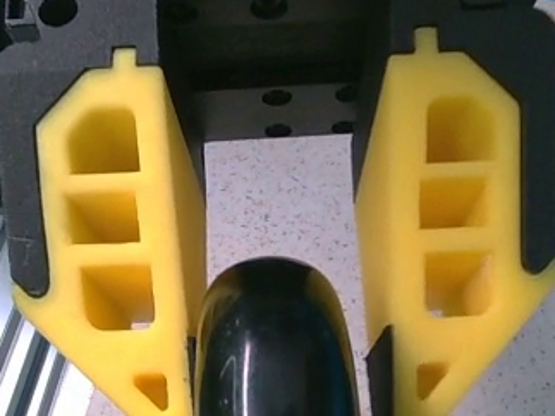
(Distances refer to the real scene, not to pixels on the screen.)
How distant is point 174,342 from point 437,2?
0.064 meters

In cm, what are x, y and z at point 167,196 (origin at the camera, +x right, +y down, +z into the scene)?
(-1.6, -0.2, 10.1)

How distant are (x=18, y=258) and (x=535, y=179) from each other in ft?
0.257

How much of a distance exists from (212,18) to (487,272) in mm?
66

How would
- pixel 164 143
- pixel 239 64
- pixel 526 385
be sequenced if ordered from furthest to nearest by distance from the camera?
pixel 526 385 → pixel 239 64 → pixel 164 143

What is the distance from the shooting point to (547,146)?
102mm

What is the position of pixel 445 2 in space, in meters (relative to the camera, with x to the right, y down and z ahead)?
(0.025, -0.031, 0.103)

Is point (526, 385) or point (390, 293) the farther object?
point (526, 385)

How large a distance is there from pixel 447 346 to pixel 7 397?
35.3 centimetres

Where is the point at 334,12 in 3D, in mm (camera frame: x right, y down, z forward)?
(10, -35, 123)

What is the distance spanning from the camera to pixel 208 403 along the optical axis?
7.9 centimetres

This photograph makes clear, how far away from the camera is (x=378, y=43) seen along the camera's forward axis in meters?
0.113

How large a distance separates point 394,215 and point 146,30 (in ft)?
0.154

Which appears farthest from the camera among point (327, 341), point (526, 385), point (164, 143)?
point (526, 385)

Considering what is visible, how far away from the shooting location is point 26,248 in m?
0.100

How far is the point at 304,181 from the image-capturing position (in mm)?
504

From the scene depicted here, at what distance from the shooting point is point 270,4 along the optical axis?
123 mm

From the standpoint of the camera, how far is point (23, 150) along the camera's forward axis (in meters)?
0.102

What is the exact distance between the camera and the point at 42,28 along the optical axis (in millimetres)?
105

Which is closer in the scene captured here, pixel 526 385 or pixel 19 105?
pixel 19 105

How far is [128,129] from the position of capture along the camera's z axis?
10.5cm

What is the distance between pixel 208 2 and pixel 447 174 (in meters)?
0.052
